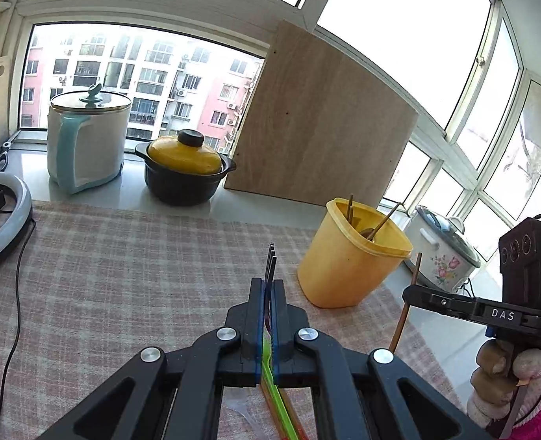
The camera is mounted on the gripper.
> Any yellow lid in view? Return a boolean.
True
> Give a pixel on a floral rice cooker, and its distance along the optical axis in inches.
(445, 251), 19.3 inches
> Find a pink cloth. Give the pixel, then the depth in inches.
I can't find the pink cloth in this picture.
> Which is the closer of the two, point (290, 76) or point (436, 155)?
Point (290, 76) is closest.
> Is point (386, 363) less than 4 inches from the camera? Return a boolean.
True
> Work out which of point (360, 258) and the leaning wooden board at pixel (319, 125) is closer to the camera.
Point (360, 258) is nearer.
